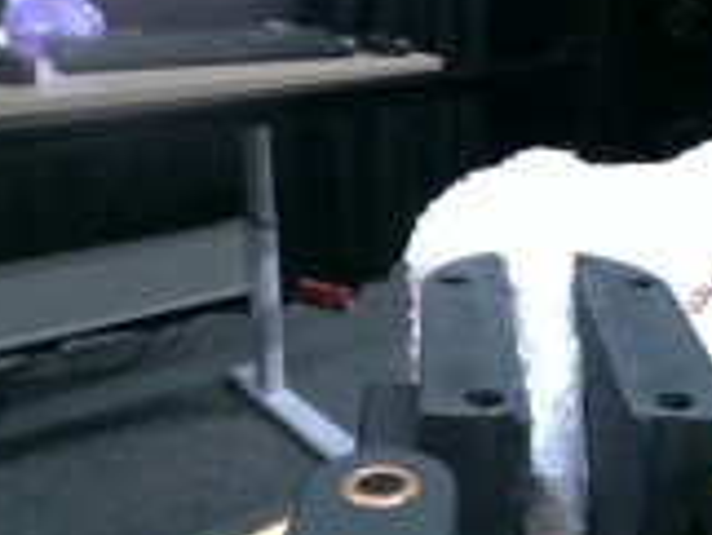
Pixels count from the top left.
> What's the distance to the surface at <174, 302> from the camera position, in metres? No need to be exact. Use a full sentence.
From where the picture was taken, the surface at <174, 302> is about 1.86 metres away.
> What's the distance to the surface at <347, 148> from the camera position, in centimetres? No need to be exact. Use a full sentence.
Relative to the camera, the surface at <347, 148> sits at a depth of 241 centimetres.
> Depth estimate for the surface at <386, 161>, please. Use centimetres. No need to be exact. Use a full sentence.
The range from the camera to the surface at <386, 161> is 249 centimetres.
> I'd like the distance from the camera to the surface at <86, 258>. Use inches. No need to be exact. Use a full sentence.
Looking through the camera, the surface at <86, 258> is about 68 inches away.
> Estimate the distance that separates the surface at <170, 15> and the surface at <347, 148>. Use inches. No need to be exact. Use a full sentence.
A straight line from the surface at <170, 15> to the surface at <347, 148> would be 25 inches long.
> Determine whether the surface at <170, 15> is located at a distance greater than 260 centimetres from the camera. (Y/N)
N
